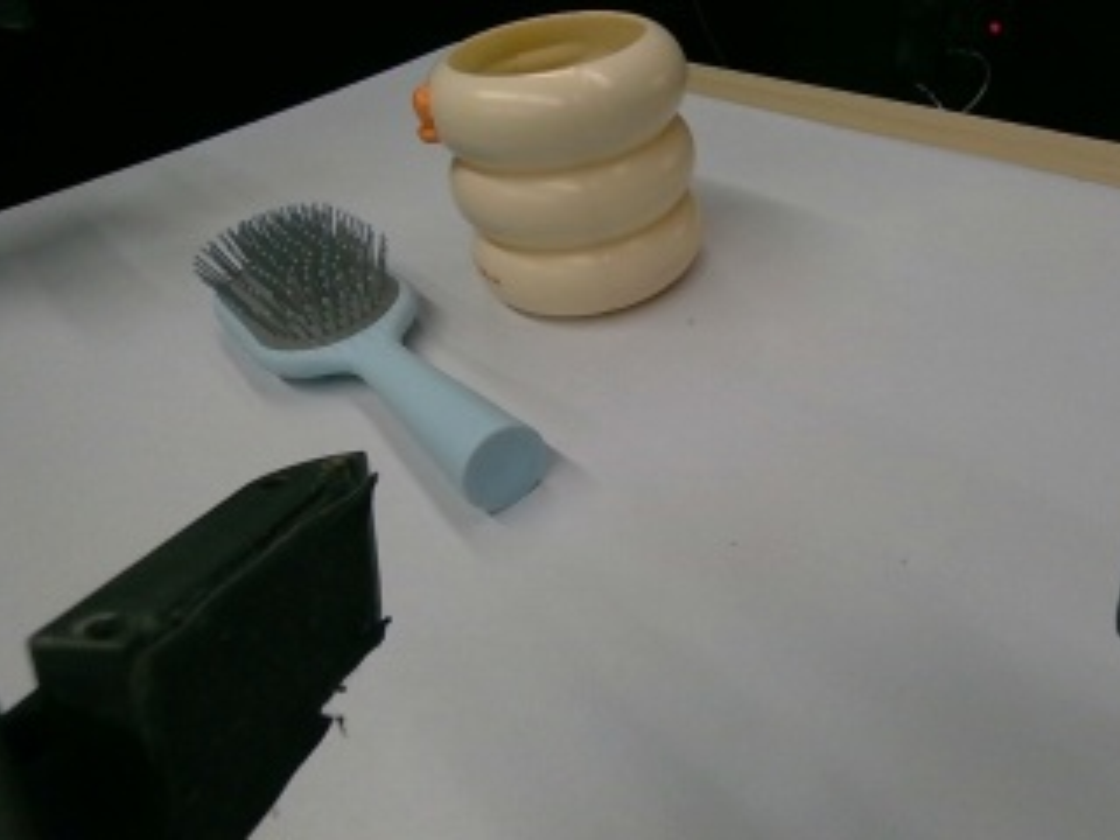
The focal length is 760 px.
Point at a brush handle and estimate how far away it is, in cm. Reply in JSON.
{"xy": [488, 449], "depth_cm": 23.3}
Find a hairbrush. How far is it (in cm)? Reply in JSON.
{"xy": [313, 306], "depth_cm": 30.9}
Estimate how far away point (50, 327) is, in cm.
37.8
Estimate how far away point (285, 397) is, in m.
0.310
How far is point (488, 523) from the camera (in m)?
0.245
